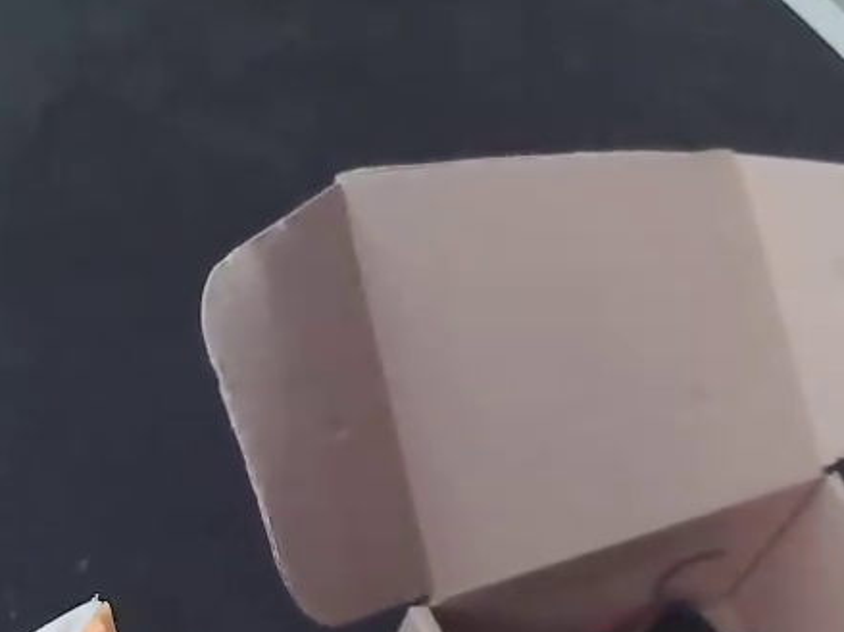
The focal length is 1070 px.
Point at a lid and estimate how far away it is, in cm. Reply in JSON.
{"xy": [504, 367], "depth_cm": 31.9}
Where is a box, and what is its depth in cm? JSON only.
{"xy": [535, 390], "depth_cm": 32.4}
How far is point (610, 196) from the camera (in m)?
0.348
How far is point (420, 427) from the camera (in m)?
0.302
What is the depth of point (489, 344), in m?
0.317
